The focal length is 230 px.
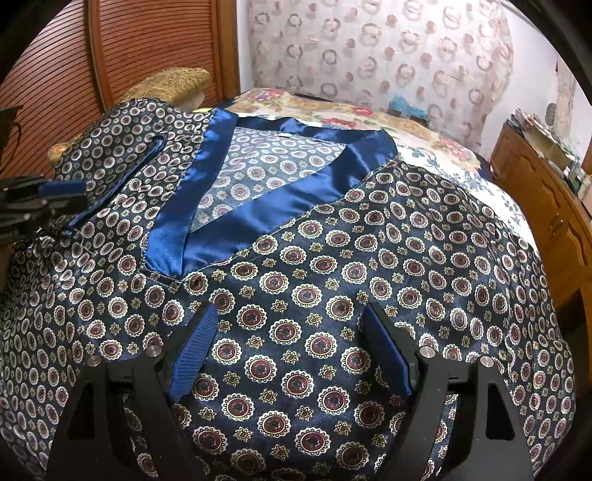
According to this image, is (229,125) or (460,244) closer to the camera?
(460,244)

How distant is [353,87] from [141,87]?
1.79 meters

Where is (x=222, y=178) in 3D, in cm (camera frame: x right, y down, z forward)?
(-6.1, -6.0, 19.1)

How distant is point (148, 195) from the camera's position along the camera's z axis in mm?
175

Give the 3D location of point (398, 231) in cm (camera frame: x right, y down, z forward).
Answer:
(7.8, -1.0, 15.2)

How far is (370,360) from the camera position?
99mm

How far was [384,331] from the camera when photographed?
0.275 feet

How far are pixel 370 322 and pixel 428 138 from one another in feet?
4.04

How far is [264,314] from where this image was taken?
0.378ft

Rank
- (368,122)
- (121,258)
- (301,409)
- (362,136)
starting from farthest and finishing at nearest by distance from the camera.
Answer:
(368,122) > (362,136) > (121,258) > (301,409)

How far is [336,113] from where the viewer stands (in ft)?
3.41

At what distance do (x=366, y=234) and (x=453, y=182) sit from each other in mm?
166

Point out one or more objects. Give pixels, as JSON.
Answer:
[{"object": "wooden louvred door", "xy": [74, 62]}]

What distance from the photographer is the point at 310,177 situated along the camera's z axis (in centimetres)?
19.1

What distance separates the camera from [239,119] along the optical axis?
0.925 feet

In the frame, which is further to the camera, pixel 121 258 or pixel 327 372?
pixel 121 258

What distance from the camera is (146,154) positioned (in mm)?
222

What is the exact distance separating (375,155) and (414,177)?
44mm
